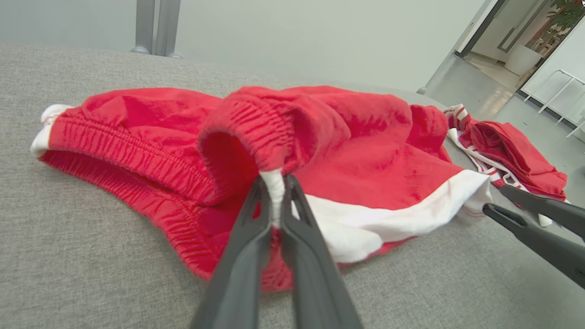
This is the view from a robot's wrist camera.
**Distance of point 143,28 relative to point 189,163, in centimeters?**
53.4 cm.

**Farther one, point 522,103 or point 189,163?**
Point 522,103.

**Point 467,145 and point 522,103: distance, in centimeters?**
390.9 cm.

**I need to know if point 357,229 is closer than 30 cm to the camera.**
Yep.

